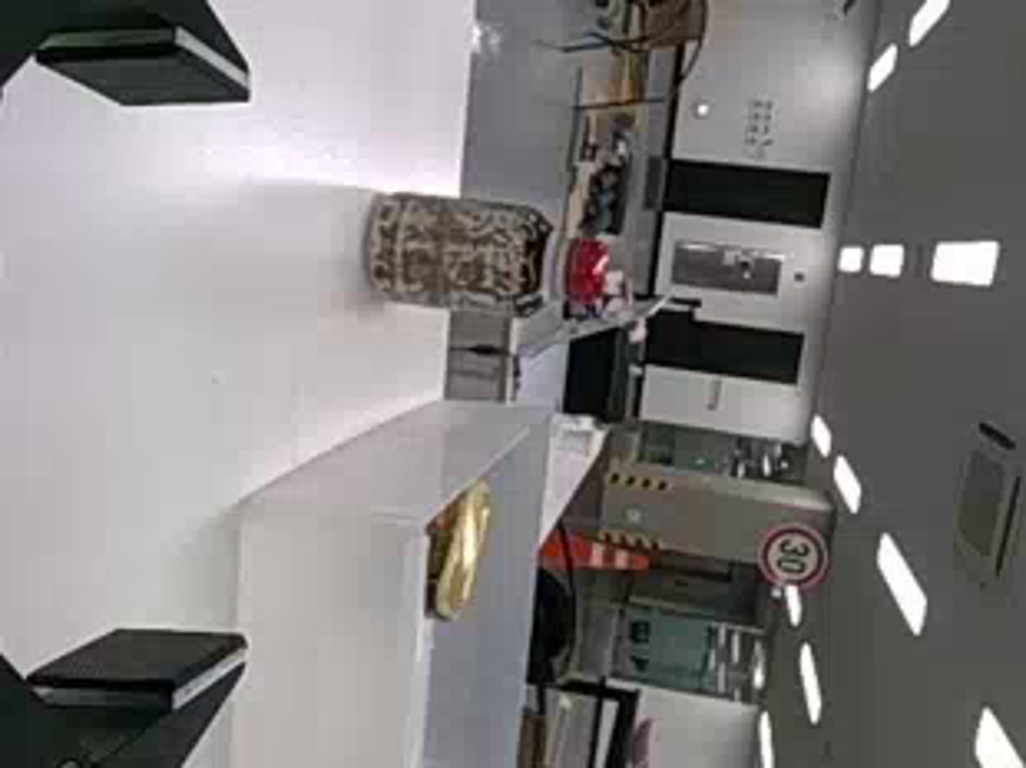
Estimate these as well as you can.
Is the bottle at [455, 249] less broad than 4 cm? Nope.
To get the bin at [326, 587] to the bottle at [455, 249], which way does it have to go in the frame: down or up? up
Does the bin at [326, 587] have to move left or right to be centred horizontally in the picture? right
